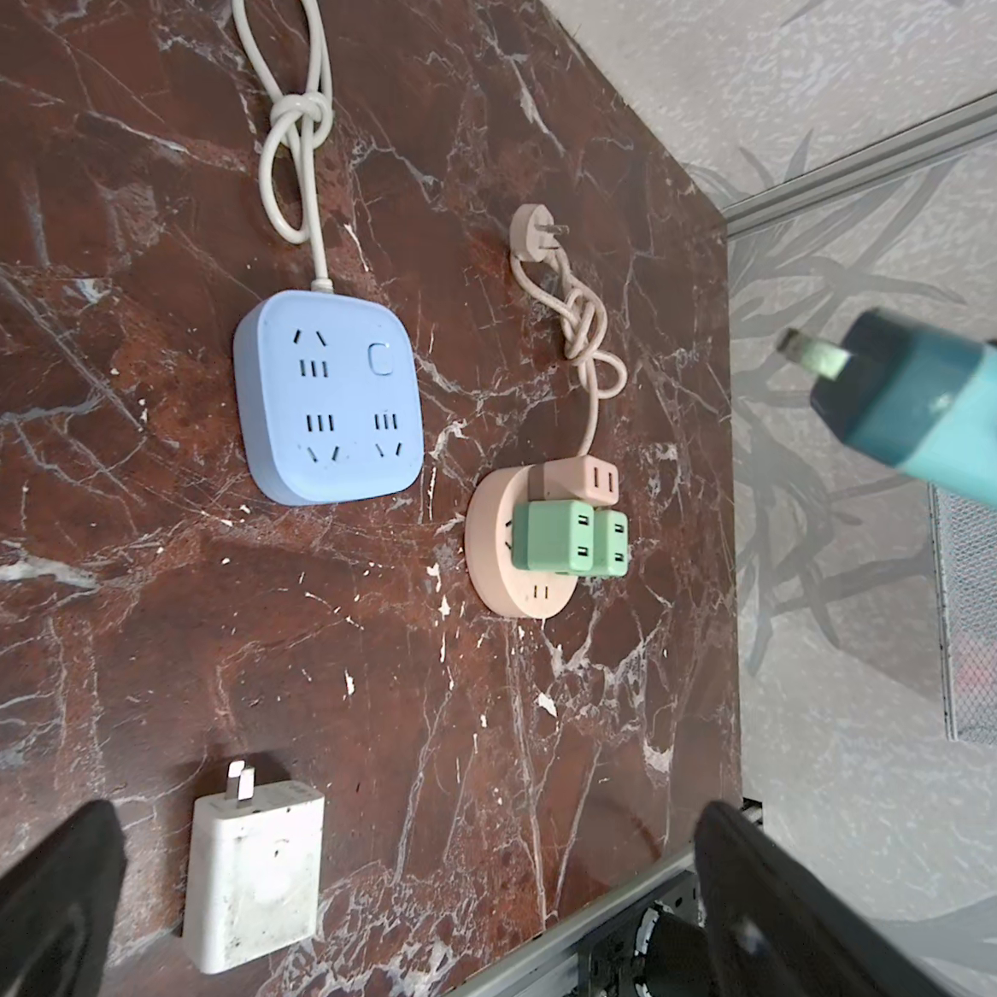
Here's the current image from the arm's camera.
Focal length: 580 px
In top-left-origin pixel coordinates, is the y of the round power strip minus the y of the white charger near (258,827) negative or positive? negative
If the camera image is displayed rotated a half-turn, which side, left or right, would the white charger be on relative to the round power strip? right
If the image is turned a quarter turn clockwise, does the round power strip end up lower or higher than the white charger? lower
Which of the gripper's sides, right or left, faces the plug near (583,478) from the wrist camera's view? right
If the camera were focused on the white charger, would switching to the plug mean focusing farther away? yes
